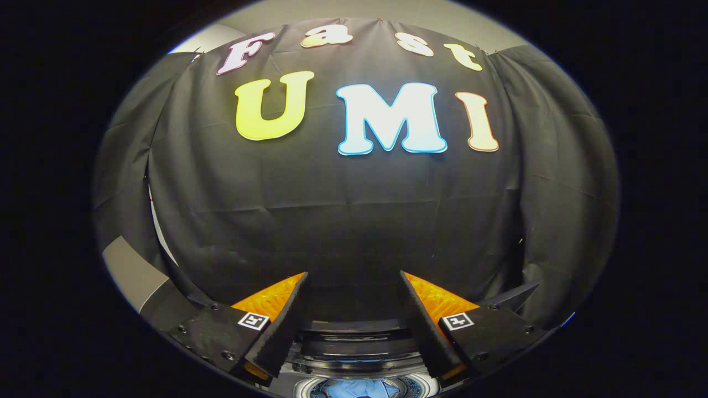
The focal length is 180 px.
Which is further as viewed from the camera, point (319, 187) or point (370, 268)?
point (370, 268)

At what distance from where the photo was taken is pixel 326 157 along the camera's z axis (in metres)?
0.544

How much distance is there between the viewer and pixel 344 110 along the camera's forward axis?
0.507m

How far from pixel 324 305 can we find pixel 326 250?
0.338 meters

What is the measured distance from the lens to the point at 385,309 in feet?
2.287

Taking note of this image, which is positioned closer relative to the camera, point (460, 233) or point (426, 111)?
point (426, 111)

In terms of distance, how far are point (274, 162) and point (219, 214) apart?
12.76 inches

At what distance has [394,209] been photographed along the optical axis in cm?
57.6

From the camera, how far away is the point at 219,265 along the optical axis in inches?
22.93

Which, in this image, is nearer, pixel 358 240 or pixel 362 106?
pixel 362 106

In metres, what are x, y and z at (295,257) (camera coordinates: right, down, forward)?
(-0.237, 0.220, 0.624)

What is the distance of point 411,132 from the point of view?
0.510 meters

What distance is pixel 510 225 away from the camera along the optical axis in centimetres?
57.0

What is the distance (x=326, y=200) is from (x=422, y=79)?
623 millimetres

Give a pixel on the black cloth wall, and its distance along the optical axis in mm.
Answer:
(354, 210), 582 mm

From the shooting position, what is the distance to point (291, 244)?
2.005ft

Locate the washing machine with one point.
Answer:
(359, 354)

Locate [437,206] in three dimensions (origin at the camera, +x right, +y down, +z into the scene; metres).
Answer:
(0.268, -0.001, 0.573)

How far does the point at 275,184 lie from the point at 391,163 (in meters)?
0.386
